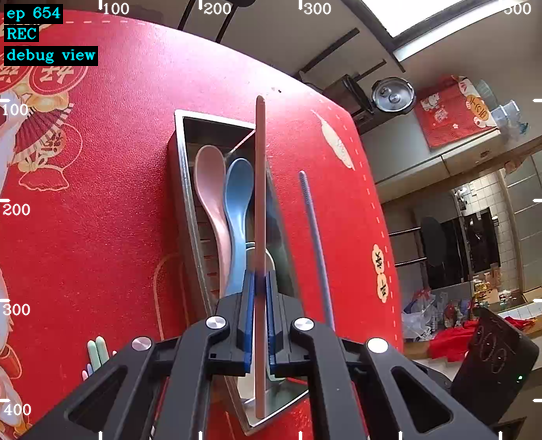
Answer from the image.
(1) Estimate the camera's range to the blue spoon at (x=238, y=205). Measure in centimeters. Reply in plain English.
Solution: The blue spoon at (x=238, y=205) is at a depth of 22.7 centimetres.
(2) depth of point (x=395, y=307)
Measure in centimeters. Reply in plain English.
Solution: Point (x=395, y=307) has a depth from the camera of 43.3 centimetres.
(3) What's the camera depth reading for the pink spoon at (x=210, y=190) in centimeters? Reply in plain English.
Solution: From the viewpoint of this photo, the pink spoon at (x=210, y=190) is 21.6 centimetres away.
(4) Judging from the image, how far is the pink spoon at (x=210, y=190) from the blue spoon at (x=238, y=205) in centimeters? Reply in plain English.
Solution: In the real scene, the pink spoon at (x=210, y=190) and the blue spoon at (x=238, y=205) are separated by 3.0 centimetres, point to point.
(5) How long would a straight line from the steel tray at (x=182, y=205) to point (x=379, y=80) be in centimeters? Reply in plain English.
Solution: Between the steel tray at (x=182, y=205) and point (x=379, y=80), the distance is 148.6 centimetres.
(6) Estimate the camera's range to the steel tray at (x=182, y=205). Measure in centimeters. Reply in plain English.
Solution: The z-distance from the camera to the steel tray at (x=182, y=205) is 18.4 centimetres.
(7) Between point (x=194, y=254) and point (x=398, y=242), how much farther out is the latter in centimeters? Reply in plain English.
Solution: The range offset of point (x=398, y=242) beyond point (x=194, y=254) is 231.4 centimetres.
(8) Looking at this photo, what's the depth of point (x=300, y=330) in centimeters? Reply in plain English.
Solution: The distance between the lens and point (x=300, y=330) is 7.7 centimetres.
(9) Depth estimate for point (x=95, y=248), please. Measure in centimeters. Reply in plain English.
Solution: Relative to the camera, point (x=95, y=248) sits at a depth of 14.7 centimetres.
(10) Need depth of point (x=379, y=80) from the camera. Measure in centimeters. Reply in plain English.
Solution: The z-distance from the camera to point (x=379, y=80) is 117.3 centimetres.
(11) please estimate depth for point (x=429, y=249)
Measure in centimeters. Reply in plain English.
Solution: The estimated depth of point (x=429, y=249) from the camera is 97.5 centimetres.
